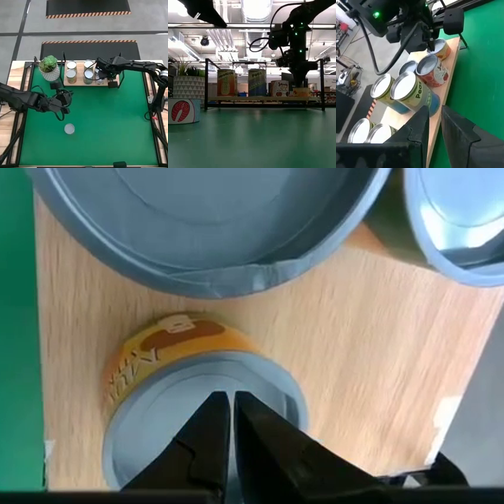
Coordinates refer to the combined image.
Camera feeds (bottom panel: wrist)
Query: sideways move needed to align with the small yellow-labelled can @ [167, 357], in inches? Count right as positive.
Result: -0.8
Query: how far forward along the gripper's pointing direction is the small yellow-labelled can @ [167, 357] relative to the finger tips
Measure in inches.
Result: 0.3
